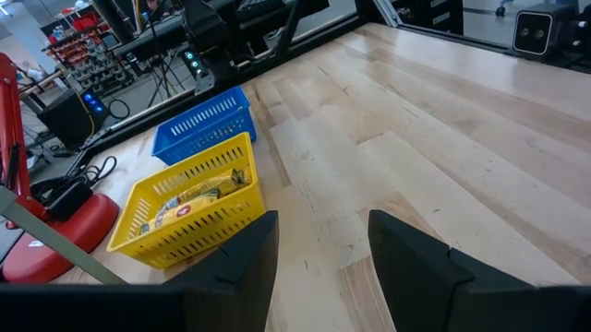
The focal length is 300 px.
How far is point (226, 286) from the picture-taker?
5.6 centimetres

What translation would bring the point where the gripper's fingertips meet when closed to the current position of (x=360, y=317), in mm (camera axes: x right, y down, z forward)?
(32, 81, 91)

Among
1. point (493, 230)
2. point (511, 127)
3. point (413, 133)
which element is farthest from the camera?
point (413, 133)

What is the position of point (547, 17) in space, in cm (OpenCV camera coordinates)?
(26.1, -16.0, 31.1)

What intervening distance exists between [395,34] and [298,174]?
15.94 inches

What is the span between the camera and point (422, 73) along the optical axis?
0.426m

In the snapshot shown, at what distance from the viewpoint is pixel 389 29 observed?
619mm

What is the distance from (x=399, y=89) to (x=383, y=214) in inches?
14.03

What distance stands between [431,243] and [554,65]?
1.264 feet

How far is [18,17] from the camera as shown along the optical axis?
458.2 centimetres

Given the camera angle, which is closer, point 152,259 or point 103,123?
point 152,259

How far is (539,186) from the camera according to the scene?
0.744ft

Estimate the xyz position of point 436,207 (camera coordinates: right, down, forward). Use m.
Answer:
(0.114, 0.032, 0.245)

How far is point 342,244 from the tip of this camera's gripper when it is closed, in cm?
15.2

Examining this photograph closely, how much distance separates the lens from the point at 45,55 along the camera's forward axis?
4789 millimetres

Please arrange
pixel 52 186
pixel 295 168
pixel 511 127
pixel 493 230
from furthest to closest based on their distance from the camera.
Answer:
pixel 52 186, pixel 295 168, pixel 511 127, pixel 493 230

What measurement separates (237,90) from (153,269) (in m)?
0.293

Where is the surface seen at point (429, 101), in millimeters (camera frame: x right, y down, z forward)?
(161, -82, 365)

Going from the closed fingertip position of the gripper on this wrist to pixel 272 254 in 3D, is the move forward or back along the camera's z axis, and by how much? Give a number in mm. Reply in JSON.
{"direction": "back", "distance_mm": 20}

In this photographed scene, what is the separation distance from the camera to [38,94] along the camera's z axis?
4.347 metres

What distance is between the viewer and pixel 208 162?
359mm

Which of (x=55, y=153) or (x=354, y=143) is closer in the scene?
(x=354, y=143)

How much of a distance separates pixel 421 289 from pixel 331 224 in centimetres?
20.4

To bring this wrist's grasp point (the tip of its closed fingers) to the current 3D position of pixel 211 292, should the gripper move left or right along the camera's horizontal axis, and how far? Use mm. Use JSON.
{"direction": "left", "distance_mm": 23}

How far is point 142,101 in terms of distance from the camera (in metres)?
4.693

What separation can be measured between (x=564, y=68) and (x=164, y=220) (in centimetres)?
45.1

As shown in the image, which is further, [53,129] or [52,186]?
[53,129]
